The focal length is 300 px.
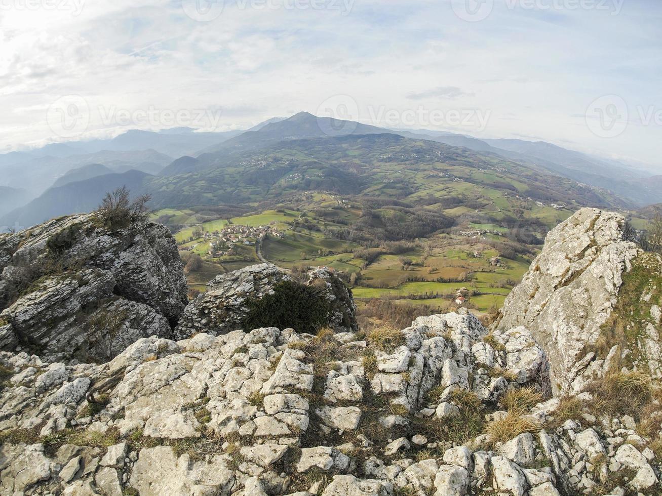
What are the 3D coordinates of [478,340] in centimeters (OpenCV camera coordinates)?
(548, 342, 1118)

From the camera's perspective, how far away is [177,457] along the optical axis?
704cm

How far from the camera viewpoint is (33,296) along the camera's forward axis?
540 inches

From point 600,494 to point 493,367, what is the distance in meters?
4.08

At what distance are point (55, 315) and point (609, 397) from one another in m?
20.8

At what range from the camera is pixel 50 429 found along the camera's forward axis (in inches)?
313

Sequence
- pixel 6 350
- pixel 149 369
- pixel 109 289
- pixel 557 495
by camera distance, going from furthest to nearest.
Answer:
pixel 109 289 → pixel 6 350 → pixel 149 369 → pixel 557 495

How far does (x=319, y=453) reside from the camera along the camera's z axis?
22.0 feet

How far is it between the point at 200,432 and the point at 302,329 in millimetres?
8415

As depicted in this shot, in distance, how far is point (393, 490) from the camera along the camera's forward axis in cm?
614

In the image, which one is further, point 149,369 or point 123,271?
point 123,271

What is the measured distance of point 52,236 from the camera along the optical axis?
1627 cm

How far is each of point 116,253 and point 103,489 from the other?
13573 millimetres

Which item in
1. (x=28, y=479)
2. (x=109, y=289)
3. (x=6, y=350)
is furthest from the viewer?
(x=109, y=289)

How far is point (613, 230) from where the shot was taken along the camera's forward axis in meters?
21.2

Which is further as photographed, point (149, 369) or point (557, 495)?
point (149, 369)

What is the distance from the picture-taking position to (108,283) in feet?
52.0

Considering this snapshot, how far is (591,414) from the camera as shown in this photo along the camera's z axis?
7586 millimetres

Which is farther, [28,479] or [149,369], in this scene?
[149,369]

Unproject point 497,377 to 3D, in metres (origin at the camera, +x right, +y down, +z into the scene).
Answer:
(5.18, 4.02, 9.38)

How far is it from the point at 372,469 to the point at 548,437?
406 centimetres

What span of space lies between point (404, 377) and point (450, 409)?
1.39 meters

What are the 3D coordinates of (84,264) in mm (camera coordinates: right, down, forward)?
(-13143, 877, 16078)
